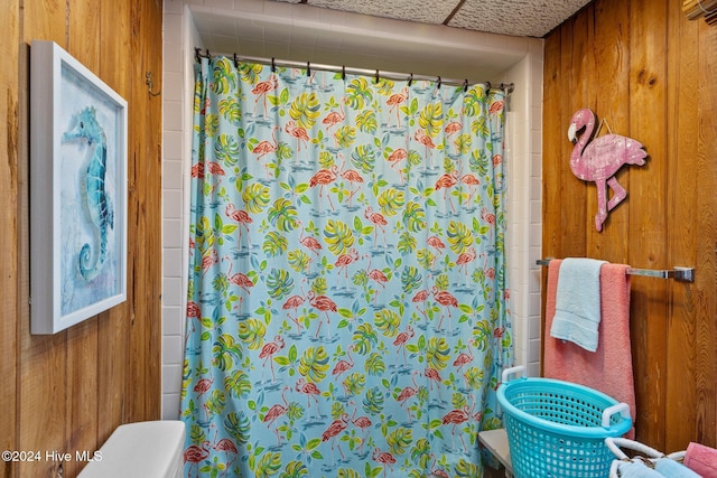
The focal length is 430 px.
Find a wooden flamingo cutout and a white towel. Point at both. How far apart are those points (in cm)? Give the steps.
Wooden flamingo cutout: pixel (602, 160), depth ≈ 166.8 cm
White towel: pixel (578, 302), depth ≈ 165.5 cm
Difference in the image plane ≈ 56.2 cm
Depth difference = 166.8 - 165.5 = 1.3 cm
Total distance = √(difference in the image plane² + depth difference²) = √(56.2² + 1.3²) = 56.2 cm
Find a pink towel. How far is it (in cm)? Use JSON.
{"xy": [608, 347], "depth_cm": 156.9}
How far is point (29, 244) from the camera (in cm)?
94.2
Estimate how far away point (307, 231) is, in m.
1.87
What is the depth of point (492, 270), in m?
2.04
